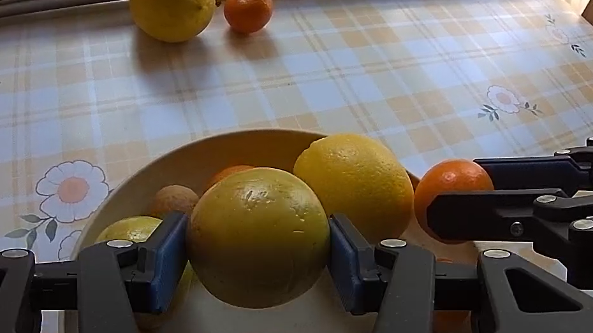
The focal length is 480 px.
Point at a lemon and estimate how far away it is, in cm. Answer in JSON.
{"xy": [357, 177], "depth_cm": 20.5}
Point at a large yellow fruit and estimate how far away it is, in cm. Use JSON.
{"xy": [257, 240], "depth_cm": 12.7}
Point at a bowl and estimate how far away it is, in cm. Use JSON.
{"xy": [311, 324], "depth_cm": 20.3}
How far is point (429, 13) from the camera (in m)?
0.410
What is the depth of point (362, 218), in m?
0.199
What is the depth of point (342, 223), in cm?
13.5
